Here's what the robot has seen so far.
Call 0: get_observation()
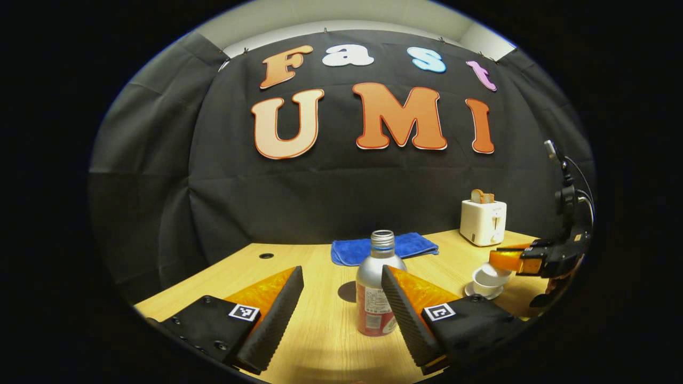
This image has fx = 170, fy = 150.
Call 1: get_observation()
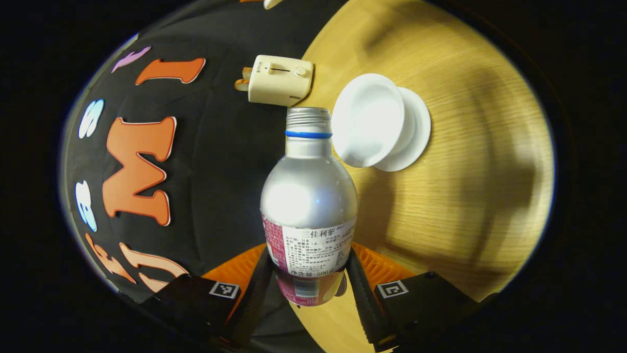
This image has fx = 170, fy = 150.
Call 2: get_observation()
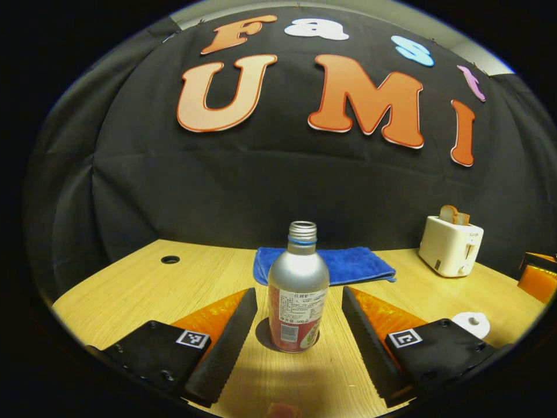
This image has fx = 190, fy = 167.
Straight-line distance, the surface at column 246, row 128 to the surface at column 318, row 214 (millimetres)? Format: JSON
{"value_mm": 311}
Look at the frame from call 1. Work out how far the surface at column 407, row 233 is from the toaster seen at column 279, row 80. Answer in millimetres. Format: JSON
{"value_mm": 441}
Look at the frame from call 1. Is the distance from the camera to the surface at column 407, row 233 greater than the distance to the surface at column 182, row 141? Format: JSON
{"value": false}
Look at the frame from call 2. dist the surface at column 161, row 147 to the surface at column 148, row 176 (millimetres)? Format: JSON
{"value_mm": 100}
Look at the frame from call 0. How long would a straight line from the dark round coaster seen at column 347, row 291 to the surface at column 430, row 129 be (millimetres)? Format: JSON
{"value_mm": 628}
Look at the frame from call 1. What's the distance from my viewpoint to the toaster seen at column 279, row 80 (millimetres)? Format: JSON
{"value_mm": 349}
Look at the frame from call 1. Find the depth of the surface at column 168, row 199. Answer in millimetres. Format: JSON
{"value_mm": 345}
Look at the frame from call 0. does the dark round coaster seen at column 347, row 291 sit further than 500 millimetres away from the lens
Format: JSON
{"value": false}
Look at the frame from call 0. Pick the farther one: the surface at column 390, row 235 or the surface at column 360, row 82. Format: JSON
{"value": "surface at column 360, row 82"}
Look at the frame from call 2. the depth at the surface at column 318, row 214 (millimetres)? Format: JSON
{"value_mm": 475}
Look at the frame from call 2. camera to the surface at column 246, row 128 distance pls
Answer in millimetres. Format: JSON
{"value_mm": 408}
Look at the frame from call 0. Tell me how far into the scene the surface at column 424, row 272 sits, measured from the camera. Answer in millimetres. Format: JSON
{"value_mm": 328}
